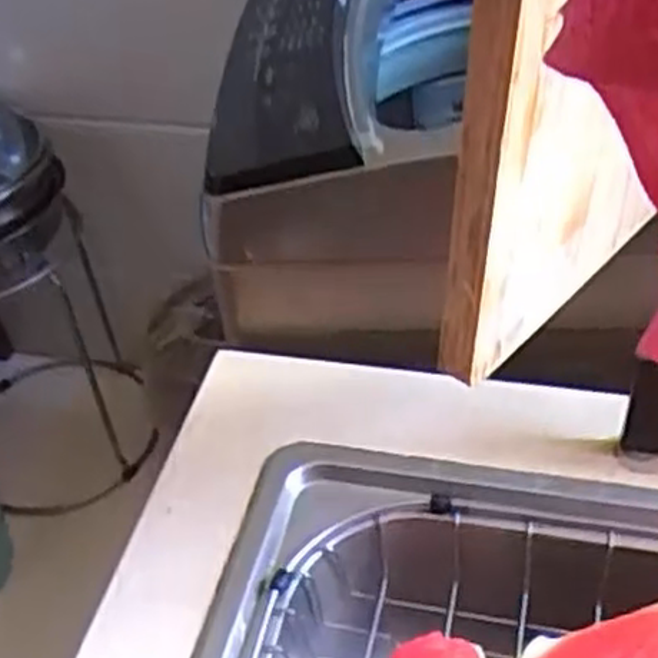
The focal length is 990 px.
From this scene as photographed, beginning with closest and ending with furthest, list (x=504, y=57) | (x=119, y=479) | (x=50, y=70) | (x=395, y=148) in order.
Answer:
(x=504, y=57) → (x=395, y=148) → (x=50, y=70) → (x=119, y=479)

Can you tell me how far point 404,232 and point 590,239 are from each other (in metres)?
0.263

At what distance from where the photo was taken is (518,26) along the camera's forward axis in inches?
12.68

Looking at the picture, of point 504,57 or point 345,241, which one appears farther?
point 345,241

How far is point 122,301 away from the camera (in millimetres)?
1798

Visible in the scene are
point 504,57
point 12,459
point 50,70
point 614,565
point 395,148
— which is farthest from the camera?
point 12,459

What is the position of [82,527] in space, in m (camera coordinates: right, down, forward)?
(-0.463, 0.372, 1.837)

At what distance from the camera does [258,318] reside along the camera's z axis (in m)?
0.788

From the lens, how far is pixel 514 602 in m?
0.666

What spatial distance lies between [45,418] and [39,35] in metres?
0.843

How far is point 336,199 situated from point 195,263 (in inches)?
41.39

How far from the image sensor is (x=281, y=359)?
78.6cm

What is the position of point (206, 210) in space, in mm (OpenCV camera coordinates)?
(-93, -89, 757)

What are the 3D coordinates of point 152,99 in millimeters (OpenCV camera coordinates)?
(-275, -356, 1564)

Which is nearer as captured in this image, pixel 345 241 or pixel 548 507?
pixel 548 507

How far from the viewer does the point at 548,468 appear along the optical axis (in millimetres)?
684

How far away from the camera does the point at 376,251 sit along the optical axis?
73.5 cm

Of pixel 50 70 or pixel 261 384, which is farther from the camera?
pixel 50 70

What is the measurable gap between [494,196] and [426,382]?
39.2 centimetres

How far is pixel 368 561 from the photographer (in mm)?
688

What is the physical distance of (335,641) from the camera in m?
0.676

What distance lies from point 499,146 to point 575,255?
11.8 cm

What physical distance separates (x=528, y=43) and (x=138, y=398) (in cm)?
169.5
